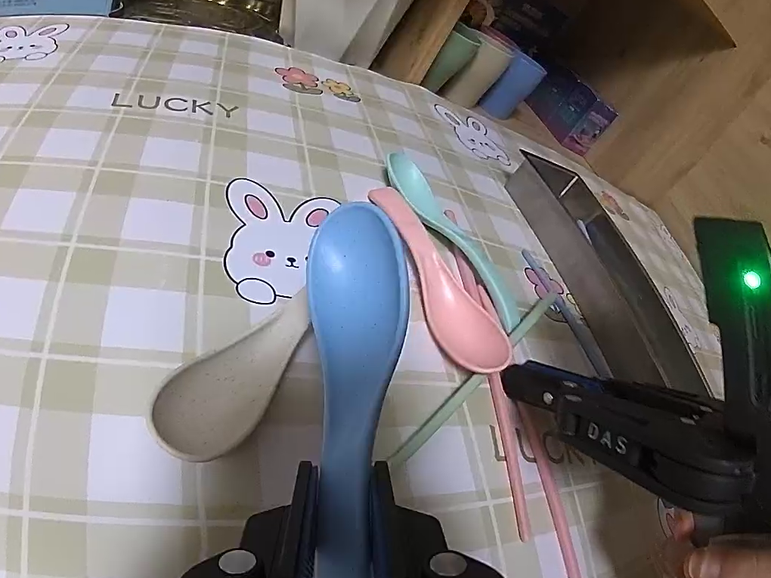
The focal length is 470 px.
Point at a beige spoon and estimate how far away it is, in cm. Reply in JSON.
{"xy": [212, 402], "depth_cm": 16.3}
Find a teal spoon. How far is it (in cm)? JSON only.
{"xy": [404, 174], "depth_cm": 30.1}
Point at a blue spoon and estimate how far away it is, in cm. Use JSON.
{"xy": [358, 290], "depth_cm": 14.2}
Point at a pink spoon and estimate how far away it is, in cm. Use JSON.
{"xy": [472, 338], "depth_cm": 24.2}
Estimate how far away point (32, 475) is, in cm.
13.5
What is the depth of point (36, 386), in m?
0.152
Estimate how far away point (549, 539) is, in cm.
20.7
